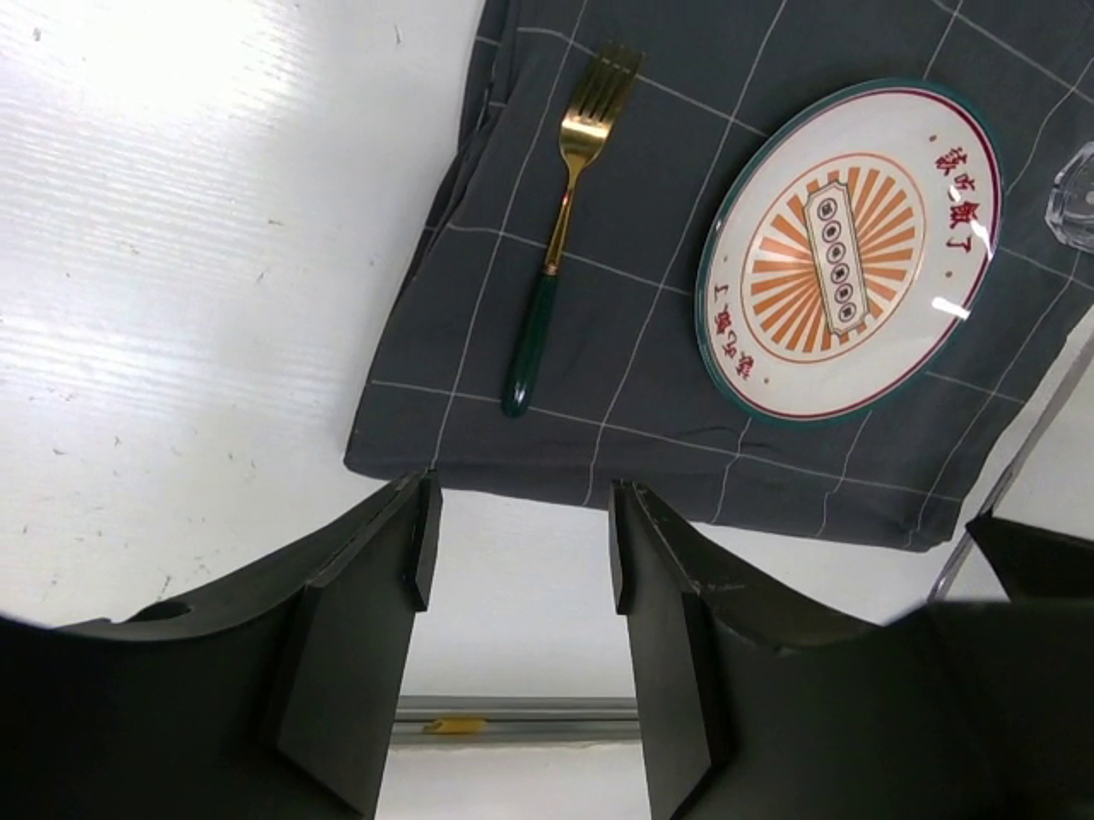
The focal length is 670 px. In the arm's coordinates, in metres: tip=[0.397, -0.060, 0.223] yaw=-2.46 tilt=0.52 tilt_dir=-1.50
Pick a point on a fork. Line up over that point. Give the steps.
Fork: pixel (599, 101)
Where the gripper would land: (406, 272)
Error right in the picture: about 0.095 m
Error up in the picture: about 0.074 m
Picture right, in the arm's axes = (cos(yaw), sin(yaw)) = (cos(-2.46), sin(-2.46)) = (-0.777, -0.630)
Picture up, in the arm's axes = (-sin(yaw), cos(yaw)) = (0.630, -0.777)
Move = error right * picture right + error up * picture up = 0.095 * (-0.777, -0.630) + 0.074 * (0.630, -0.777) = (-0.027, -0.117) m
New position = tip + move = (0.397, -0.060) + (-0.027, -0.117) = (0.370, -0.177) m
Length of the move = sqrt((-0.027)^2 + (-0.117)^2) = 0.120 m
Already lined up (within 0.02 m)? 0.120 >= 0.02, so no
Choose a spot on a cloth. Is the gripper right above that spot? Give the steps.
Cloth: pixel (628, 405)
Where the gripper would land: (406, 272)
Error right in the picture: about 0.123 m
Error up in the picture: about -0.091 m
Picture right, in the arm's axes = (cos(yaw), sin(yaw)) = (cos(-2.46), sin(-2.46)) = (-0.777, -0.630)
Picture up, in the arm's axes = (-sin(yaw), cos(yaw)) = (0.630, -0.777)
Move = error right * picture right + error up * picture up = 0.123 * (-0.777, -0.630) + (-0.091) * (0.630, -0.777) = (-0.153, -0.007) m
New position = tip + move = (0.397, -0.060) + (-0.153, -0.007) = (0.244, -0.067) m
Length of the move = sqrt((-0.153)^2 + (-0.007)^2) = 0.153 m
Lined up (within 0.02 m)? 0.153 >= 0.02, so no
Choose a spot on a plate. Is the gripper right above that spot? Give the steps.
Plate: pixel (848, 251)
Where the gripper would land: (406, 272)
Error right in the picture: about 0.256 m
Error up in the picture: about -0.007 m (measured in the arm's xy plane; from this camera angle, the point appears above the landing spot)
Picture right, in the arm's axes = (cos(yaw), sin(yaw)) = (cos(-2.46), sin(-2.46)) = (-0.777, -0.630)
Picture up, in the arm's axes = (-sin(yaw), cos(yaw)) = (0.630, -0.777)
Move = error right * picture right + error up * picture up = 0.256 * (-0.777, -0.630) + (-0.007) * (0.630, -0.777) = (-0.203, -0.156) m
New position = tip + move = (0.397, -0.060) + (-0.203, -0.156) = (0.194, -0.216) m
Length of the move = sqrt((-0.203)^2 + (-0.156)^2) = 0.256 m
Lined up (within 0.02 m)? 0.256 >= 0.02, so no
